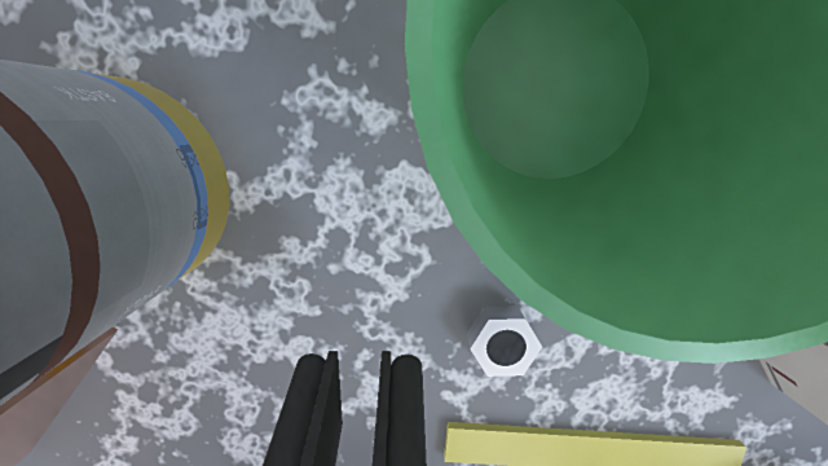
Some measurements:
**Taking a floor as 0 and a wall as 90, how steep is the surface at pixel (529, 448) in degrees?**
0

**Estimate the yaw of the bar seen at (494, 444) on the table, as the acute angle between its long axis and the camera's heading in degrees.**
83

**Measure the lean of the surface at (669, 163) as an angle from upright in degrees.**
9

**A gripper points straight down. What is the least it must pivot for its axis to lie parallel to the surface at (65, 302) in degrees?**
0

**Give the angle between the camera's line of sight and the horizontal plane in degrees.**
76

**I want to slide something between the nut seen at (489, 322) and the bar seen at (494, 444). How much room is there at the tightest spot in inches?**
1.0

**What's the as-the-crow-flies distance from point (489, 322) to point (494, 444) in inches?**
2.0

